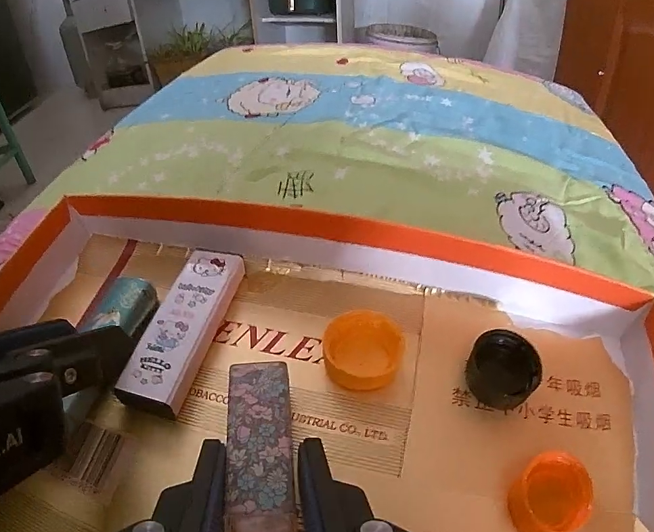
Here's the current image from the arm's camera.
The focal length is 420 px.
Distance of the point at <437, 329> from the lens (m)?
about 0.169 m
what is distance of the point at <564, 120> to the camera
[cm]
about 36.6 cm
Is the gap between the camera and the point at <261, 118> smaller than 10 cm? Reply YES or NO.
NO
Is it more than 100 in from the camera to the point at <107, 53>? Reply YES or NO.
NO
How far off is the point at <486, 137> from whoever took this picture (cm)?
about 30.6 cm
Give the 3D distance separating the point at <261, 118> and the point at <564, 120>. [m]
about 0.305 m
